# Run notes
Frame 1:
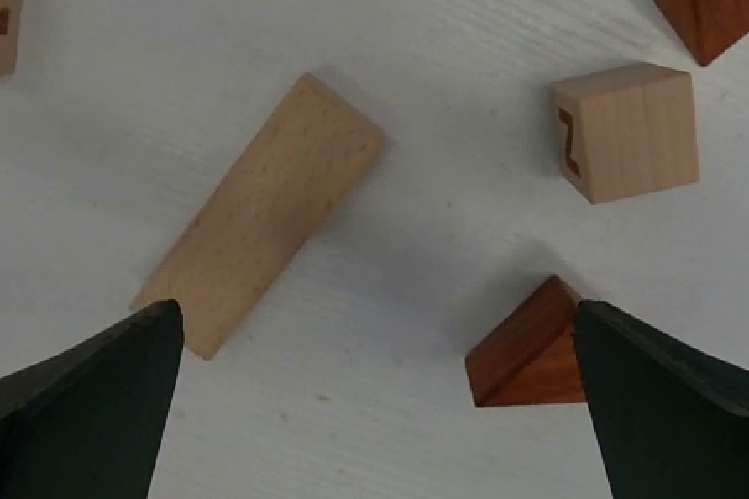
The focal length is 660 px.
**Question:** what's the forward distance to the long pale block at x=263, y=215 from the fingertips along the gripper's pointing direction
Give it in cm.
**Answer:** roughly 4.9 cm

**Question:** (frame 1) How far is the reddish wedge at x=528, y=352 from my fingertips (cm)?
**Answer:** roughly 6.4 cm

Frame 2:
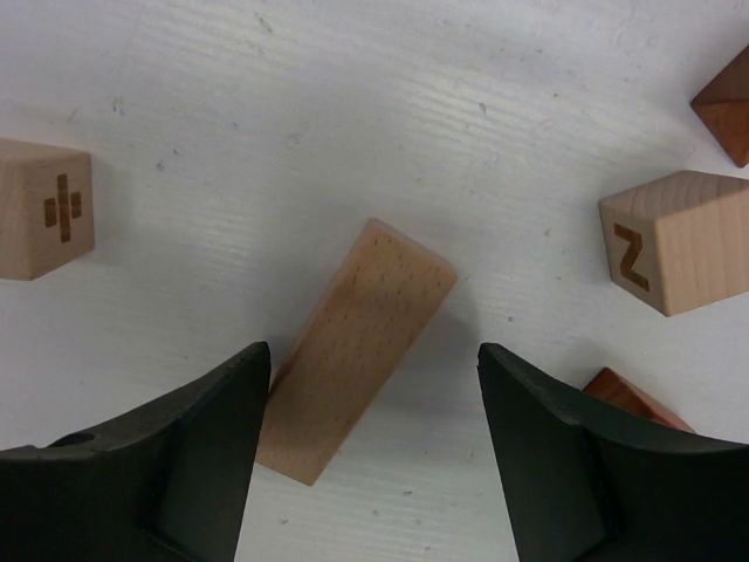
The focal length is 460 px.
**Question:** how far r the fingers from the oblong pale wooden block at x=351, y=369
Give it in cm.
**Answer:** roughly 1.2 cm

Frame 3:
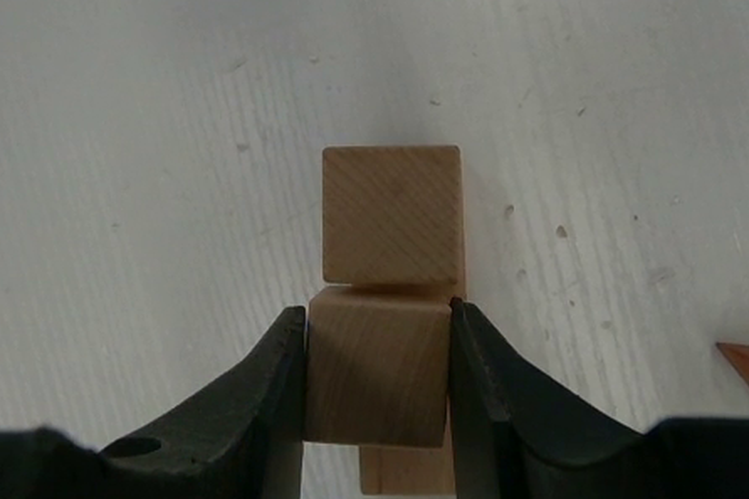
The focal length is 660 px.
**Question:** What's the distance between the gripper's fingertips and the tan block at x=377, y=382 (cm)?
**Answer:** roughly 1.8 cm

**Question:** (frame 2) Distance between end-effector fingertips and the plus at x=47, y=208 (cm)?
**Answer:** roughly 10.1 cm

